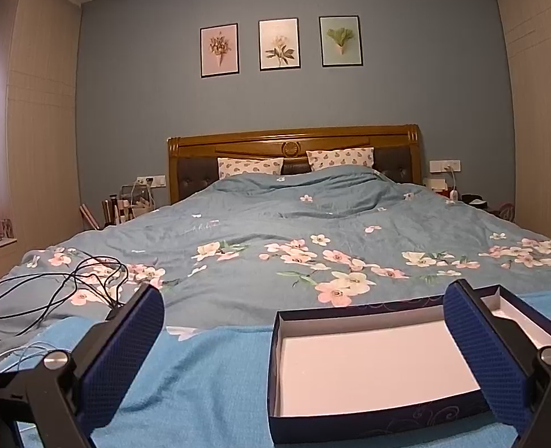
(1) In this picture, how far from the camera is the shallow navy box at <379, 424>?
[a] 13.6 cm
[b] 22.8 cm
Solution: b
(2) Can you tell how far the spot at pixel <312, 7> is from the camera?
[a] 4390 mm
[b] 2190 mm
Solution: b
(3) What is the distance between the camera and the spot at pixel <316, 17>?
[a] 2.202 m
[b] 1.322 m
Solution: a
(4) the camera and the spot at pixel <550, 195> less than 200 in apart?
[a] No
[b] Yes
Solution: b
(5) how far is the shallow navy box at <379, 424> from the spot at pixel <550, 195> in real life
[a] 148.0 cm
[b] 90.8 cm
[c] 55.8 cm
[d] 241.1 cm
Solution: d
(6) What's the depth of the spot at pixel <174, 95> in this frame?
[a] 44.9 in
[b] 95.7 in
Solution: b
